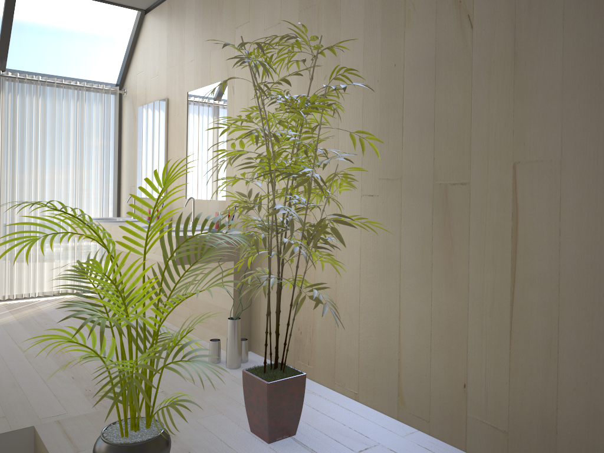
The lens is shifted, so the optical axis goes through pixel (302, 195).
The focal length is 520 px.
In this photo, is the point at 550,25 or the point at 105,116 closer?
the point at 550,25

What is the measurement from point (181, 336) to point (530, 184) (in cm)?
137

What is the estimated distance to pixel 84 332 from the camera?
380cm

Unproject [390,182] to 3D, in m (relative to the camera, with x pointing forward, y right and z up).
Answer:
(2.46, 0.42, 0.06)

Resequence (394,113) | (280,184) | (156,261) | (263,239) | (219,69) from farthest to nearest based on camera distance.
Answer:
(156,261) > (219,69) > (280,184) > (394,113) > (263,239)

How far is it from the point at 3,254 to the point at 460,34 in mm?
1933

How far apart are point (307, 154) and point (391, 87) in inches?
27.8

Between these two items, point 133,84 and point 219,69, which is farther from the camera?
point 133,84

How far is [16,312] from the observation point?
14.4 feet

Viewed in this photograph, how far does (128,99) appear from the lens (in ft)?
17.5

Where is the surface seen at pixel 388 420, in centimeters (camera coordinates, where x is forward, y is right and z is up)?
(240, 40, -104)

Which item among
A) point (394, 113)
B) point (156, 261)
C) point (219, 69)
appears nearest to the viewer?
point (394, 113)

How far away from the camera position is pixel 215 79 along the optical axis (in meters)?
3.85

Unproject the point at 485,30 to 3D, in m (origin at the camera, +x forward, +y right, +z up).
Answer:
(2.07, 0.73, 0.65)

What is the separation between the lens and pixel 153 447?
1.74 m

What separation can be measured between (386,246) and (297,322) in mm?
847

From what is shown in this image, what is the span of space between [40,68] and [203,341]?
1294 centimetres

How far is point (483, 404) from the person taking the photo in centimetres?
206

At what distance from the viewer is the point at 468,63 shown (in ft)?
6.99

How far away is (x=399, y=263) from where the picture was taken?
242 cm

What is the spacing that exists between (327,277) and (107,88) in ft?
11.7

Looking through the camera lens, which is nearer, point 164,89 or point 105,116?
point 164,89

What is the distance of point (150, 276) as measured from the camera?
4.45 metres
